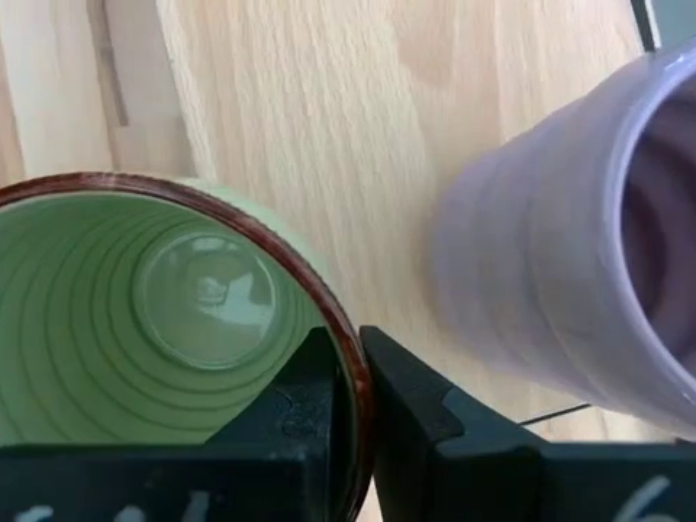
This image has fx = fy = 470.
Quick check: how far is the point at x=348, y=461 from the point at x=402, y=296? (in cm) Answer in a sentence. It's about 11.5 cm.
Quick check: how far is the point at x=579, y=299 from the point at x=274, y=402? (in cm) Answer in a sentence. It's about 6.9 cm.
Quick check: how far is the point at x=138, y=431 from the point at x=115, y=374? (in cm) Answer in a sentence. It's about 1.9 cm.
